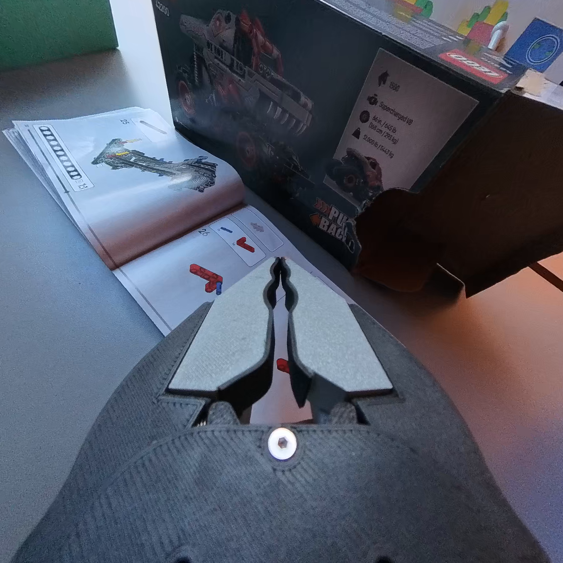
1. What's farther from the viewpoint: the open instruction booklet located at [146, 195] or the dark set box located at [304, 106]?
the open instruction booklet
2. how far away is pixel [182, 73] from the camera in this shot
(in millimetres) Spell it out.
two hundred fourteen millimetres
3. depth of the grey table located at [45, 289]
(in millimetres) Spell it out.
one hundred fifty-eight millimetres
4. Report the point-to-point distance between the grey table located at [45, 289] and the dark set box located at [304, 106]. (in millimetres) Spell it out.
two hundred eleven millimetres
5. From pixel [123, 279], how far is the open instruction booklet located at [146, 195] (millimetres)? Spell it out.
sixty-eight millimetres
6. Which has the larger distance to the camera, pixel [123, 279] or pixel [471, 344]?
pixel [471, 344]
